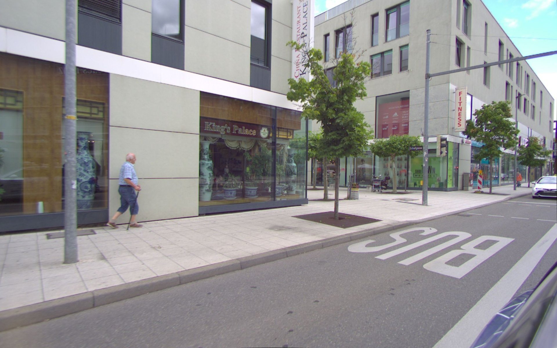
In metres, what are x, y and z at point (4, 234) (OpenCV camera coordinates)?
(-5.46, 1.24, 5.81)

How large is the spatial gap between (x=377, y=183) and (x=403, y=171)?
3.64 metres

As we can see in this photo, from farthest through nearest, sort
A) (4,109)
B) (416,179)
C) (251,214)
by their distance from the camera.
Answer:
(416,179) > (251,214) > (4,109)

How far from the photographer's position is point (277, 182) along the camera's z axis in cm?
1227

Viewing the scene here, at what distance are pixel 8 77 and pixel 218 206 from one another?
18.3 ft

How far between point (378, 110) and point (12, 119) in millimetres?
25179

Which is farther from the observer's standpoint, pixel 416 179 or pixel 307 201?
pixel 416 179

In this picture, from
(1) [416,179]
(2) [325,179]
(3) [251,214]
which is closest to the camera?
(3) [251,214]

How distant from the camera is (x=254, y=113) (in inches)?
392

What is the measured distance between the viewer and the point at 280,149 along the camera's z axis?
11331 millimetres

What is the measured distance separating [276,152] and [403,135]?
11971mm

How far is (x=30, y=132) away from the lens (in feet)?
20.2

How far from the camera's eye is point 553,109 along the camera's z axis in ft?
182

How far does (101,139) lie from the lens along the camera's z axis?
7.18 meters

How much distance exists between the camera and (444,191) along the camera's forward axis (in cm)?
2017

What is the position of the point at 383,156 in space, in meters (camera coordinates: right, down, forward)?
(8.55, -1.11, 22.76)

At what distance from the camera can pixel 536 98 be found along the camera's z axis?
43656 mm

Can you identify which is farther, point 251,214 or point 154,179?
point 251,214

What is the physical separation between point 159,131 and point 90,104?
1.64m

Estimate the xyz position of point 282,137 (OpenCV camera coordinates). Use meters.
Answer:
(0.31, -1.26, 11.32)

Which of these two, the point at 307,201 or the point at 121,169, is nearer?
the point at 121,169

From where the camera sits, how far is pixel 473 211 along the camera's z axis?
1127 centimetres

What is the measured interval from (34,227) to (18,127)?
2.12 metres
